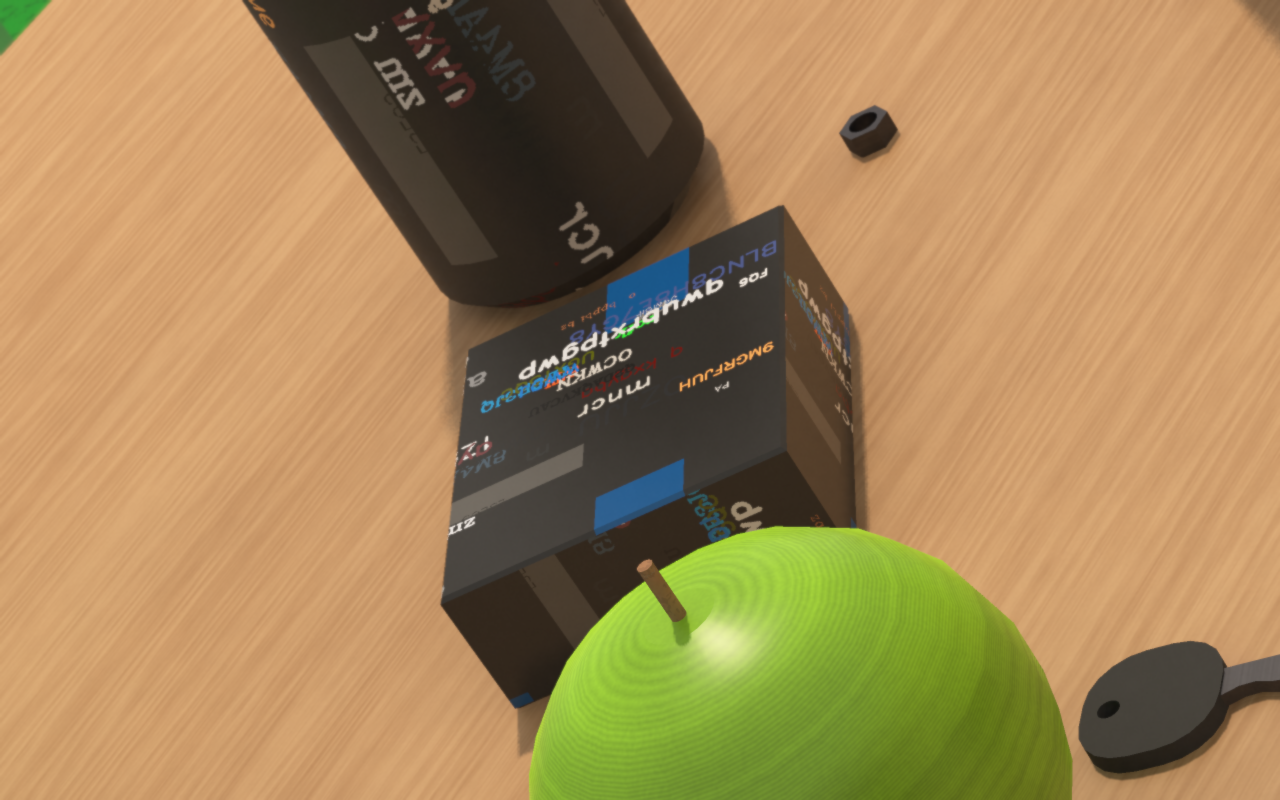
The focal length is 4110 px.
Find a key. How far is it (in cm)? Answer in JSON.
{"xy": [1165, 704], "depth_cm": 64.2}
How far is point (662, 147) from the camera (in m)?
0.85
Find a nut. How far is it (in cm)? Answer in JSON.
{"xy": [868, 131], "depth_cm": 83.4}
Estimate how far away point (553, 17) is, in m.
0.83
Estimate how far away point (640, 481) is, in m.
0.73
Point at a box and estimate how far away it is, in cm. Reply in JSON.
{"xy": [644, 440], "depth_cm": 73.6}
